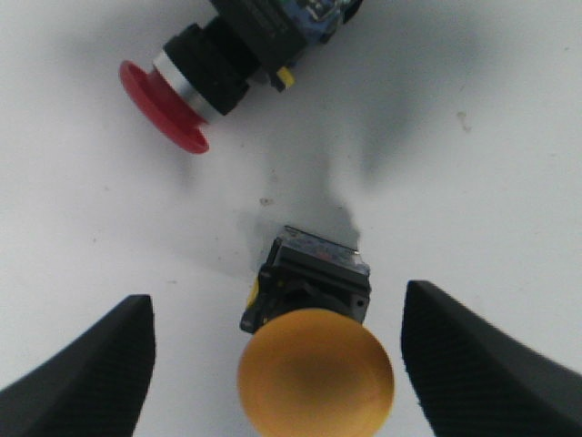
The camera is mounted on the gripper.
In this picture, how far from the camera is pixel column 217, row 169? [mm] 181 millimeters.
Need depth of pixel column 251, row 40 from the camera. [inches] 5.6 inches.
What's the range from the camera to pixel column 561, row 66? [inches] 6.7 inches.
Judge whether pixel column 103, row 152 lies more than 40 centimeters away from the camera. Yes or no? No.
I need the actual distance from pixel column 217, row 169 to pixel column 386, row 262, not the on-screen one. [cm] 8.0 centimeters.
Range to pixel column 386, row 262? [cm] 18.7 centimeters.
